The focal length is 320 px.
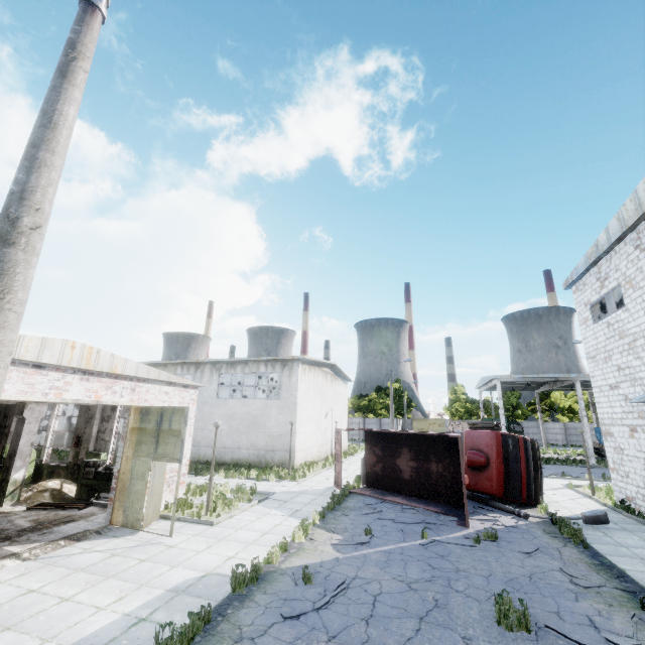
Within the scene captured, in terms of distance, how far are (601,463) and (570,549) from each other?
1028 inches

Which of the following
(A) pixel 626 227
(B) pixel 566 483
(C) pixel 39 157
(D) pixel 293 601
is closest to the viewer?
(C) pixel 39 157

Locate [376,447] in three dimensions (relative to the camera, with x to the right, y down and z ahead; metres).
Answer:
(2.94, 6.83, 17.56)

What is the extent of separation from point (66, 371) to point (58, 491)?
7.94 m

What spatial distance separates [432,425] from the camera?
58.4 meters

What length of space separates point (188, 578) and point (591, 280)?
796 inches

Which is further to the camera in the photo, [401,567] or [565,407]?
[565,407]

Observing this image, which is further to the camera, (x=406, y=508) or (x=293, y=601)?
(x=406, y=508)

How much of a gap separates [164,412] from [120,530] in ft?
12.9

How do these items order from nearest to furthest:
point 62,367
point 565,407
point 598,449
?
point 62,367 → point 598,449 → point 565,407

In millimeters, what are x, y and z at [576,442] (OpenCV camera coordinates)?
(40637, 19232, 51500)

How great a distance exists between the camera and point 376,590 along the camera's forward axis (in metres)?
7.28

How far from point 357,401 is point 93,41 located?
58127 mm

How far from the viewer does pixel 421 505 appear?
14016mm

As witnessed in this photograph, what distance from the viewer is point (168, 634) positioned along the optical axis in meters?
5.66

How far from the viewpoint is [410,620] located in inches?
245

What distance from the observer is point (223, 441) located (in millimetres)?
24766

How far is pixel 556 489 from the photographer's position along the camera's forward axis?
61.3ft

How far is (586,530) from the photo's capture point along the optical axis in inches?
458

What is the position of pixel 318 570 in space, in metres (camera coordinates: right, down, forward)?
(-0.09, 6.26, 8.12)

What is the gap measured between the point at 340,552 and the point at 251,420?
16.4 m

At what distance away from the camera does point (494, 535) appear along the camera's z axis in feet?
34.4

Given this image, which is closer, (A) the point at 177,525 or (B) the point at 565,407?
(A) the point at 177,525
